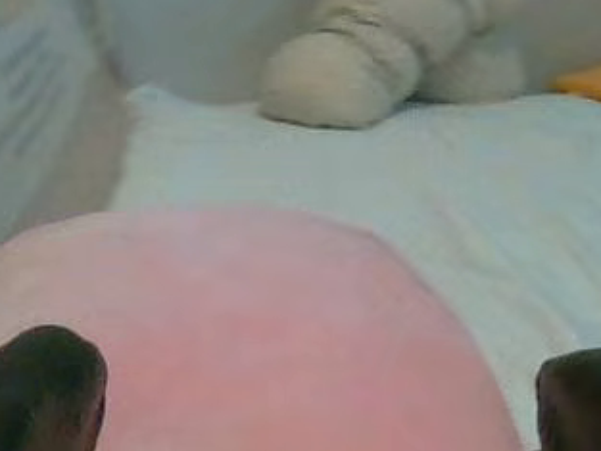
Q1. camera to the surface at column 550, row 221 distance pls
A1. The range from the camera to the surface at column 550, row 221 is 30.9 in.

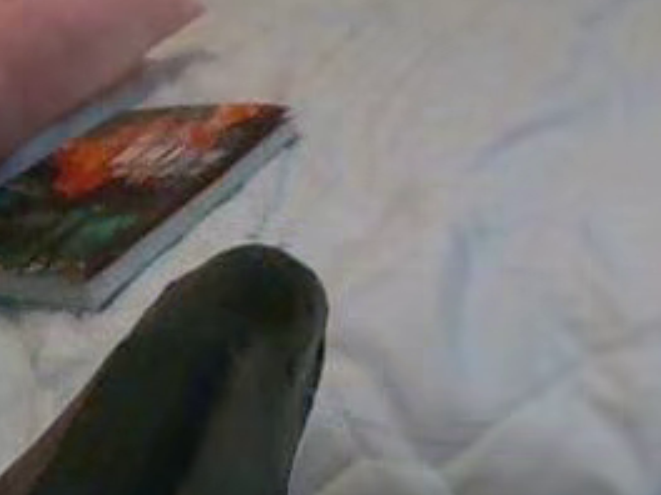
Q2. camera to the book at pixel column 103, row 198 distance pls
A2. The range from the camera to the book at pixel column 103, row 198 is 24.0 in.

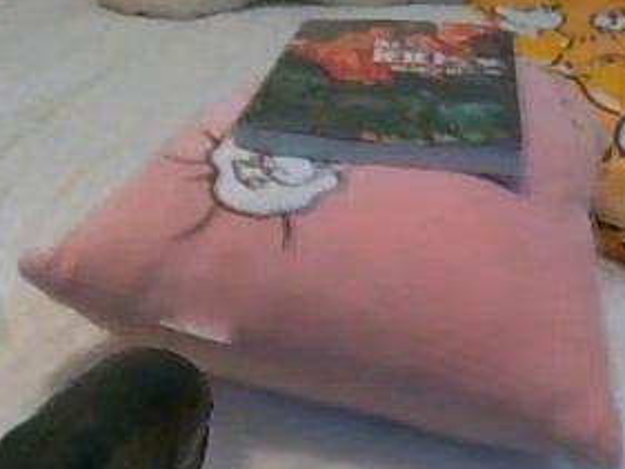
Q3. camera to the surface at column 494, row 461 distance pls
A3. The range from the camera to the surface at column 494, row 461 is 16.3 in.

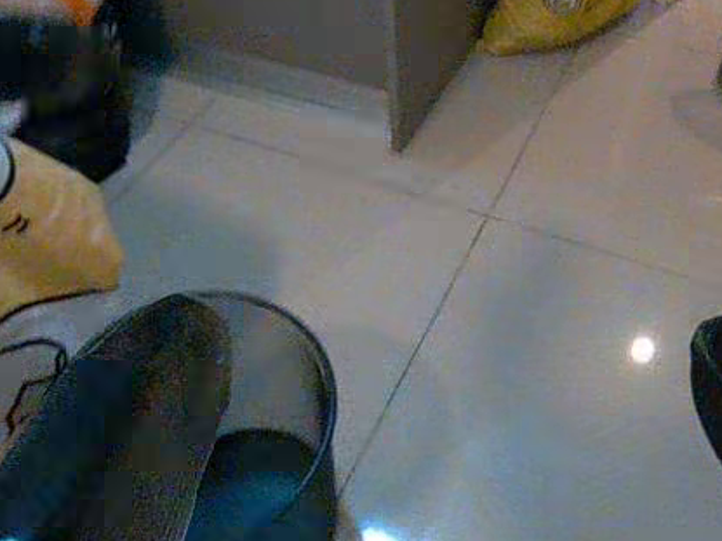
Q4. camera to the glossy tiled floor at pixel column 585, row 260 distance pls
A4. The range from the camera to the glossy tiled floor at pixel column 585, row 260 is 37.1 in.

